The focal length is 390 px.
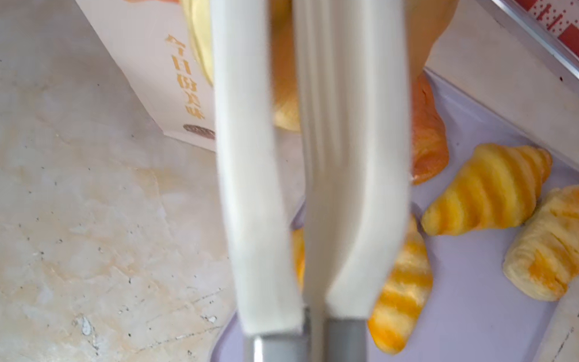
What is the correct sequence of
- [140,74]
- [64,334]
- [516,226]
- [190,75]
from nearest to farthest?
1. [190,75]
2. [140,74]
3. [64,334]
4. [516,226]

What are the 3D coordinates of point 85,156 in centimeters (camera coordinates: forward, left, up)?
(41.1, 21.0, 2.1)

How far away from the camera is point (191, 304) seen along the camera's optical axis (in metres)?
0.37

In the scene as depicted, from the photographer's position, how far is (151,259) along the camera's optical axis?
382 millimetres

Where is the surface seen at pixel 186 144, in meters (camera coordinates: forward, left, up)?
(0.419, 0.108, 0.034)

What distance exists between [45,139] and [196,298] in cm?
22.3

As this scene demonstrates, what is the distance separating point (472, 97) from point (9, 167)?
19.66 inches

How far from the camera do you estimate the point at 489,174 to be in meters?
0.37

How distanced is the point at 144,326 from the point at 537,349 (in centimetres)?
38.2

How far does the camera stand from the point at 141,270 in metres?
0.38

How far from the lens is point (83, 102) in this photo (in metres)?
0.43

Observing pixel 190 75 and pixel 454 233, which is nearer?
pixel 190 75

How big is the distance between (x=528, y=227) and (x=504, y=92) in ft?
0.51

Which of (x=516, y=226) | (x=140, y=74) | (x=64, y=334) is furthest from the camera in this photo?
(x=516, y=226)

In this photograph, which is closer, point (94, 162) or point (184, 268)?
point (184, 268)

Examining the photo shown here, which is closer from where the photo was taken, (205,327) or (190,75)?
(190,75)

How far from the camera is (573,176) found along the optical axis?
1.345ft

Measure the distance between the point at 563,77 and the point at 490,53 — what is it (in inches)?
3.75

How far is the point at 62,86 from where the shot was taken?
0.43 m

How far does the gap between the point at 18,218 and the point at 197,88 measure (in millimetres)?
244

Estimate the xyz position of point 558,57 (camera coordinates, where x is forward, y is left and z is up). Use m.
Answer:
(0.489, -0.333, 0.140)

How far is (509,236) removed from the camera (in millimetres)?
395

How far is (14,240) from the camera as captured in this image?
0.38 metres
